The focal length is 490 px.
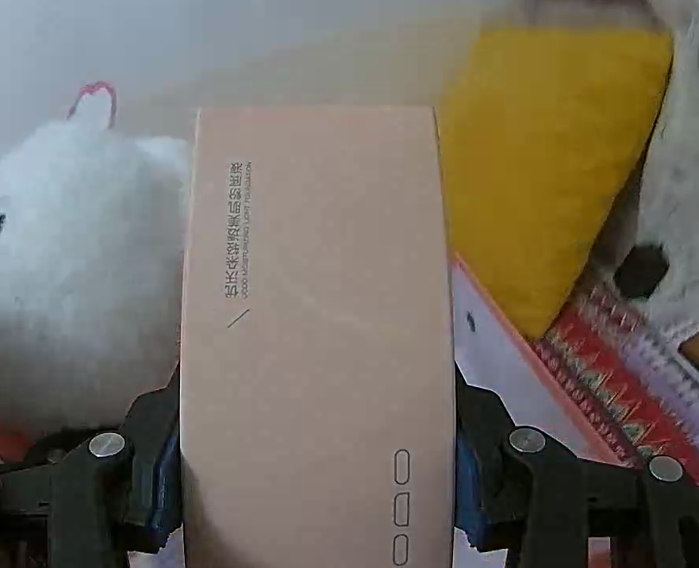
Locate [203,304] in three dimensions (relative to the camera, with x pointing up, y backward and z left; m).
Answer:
(-0.004, -0.088, 0.027)

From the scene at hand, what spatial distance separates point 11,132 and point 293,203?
2.339 feet

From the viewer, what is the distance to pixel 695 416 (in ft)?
1.174

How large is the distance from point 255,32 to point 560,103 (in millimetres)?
415

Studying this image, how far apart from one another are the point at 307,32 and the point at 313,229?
2.077 ft

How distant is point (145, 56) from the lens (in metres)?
0.580

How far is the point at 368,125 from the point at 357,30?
0.635 metres

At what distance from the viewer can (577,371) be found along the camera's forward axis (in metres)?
0.453

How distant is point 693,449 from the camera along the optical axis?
13.28 inches

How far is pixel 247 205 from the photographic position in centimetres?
9.1

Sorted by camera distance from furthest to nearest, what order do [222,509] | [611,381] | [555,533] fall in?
[611,381], [222,509], [555,533]

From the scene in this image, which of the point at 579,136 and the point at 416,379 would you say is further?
the point at 579,136

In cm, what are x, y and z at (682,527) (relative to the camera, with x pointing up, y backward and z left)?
(-4.1, -5.8, -5.3)

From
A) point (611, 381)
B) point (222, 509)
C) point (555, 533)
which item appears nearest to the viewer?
point (555, 533)

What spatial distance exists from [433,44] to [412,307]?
0.698 meters

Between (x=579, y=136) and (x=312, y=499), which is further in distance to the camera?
(x=579, y=136)

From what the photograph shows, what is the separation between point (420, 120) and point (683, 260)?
496 mm

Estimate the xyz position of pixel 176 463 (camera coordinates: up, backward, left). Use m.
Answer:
(-0.034, -0.084, 0.032)

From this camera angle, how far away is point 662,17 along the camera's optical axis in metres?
0.376

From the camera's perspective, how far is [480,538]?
0.070 metres

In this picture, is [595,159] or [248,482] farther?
[595,159]

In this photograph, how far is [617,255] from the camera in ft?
1.788

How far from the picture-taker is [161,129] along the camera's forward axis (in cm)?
63.7
